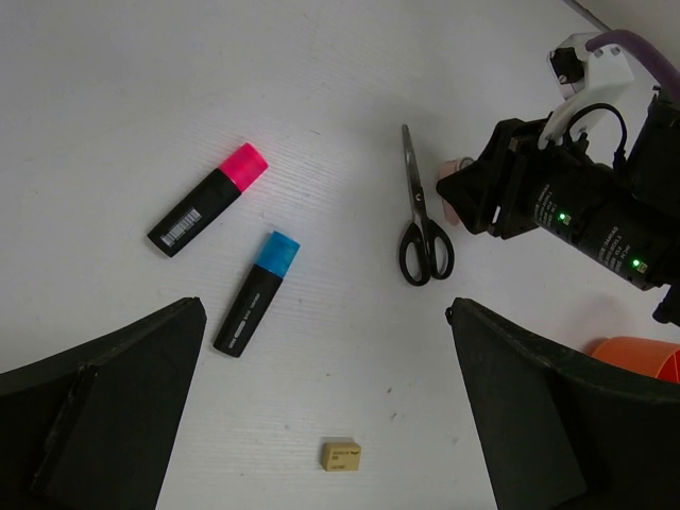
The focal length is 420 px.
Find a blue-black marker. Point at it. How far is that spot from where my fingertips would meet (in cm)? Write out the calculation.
Where the fingertips would meet: at (326, 306), depth ≈ 14.9 cm
Blue-black marker: at (262, 282), depth ≈ 33.0 cm
Ahead = object depth - fingertip depth = 33.0 - 14.9 = 18.1 cm
Right of the fingertips ≈ -5.8 cm
Down from the fingertips ≈ 0.1 cm
Straight-line distance = √(ahead² + right² + down²) = √(18.1² + (-5.8)² + 0.1²) = 19.0 cm
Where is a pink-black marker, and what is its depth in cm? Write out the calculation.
Location: (230, 180)
Opposite edges: (158, 248), (257, 153)
Size in the image = √((257 - 158)² + (248 - 153)²) = 137 px
True size ≈ 10.3 cm
Distance = focal length × true size / size in the image = 420 × 10.3 / 137 = 31.6 cm
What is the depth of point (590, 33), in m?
0.28
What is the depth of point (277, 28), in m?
0.34
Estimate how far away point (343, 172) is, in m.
0.38
